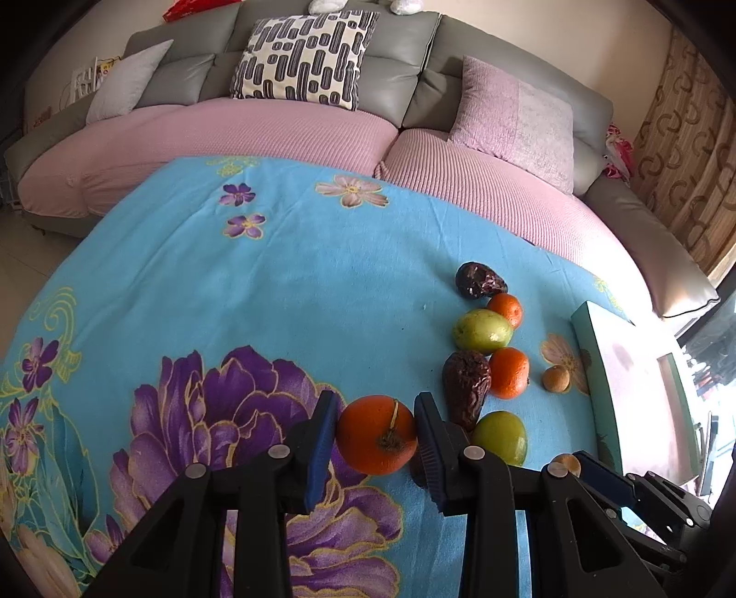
For the dark wrinkled fruit @ (476,281) versus the orange @ (376,433) in the camera frame, the vertical direction is up.
For the blue floral cloth @ (238,287) to be centred across the width of the image, it must move to the right.
Pushing the orange @ (376,433) to the small brown round fruit @ (555,378) moves it, in depth from the camera, farther
In this shot, the vertical image direction of the orange @ (376,433) with respect to the blue floral cloth @ (238,287) is down.
toward the orange @ (376,433), the camera-relative depth direction for the dark wrinkled fruit @ (476,281): closer
